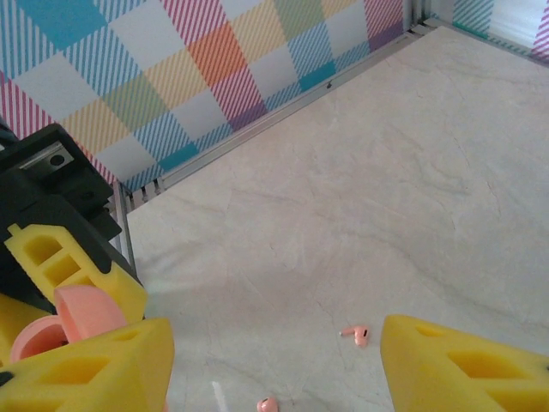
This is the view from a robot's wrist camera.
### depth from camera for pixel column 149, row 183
691 millimeters

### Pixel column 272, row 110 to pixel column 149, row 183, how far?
306 millimeters

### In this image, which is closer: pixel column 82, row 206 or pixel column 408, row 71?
Pixel column 82, row 206

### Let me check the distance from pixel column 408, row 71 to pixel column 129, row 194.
589 millimeters

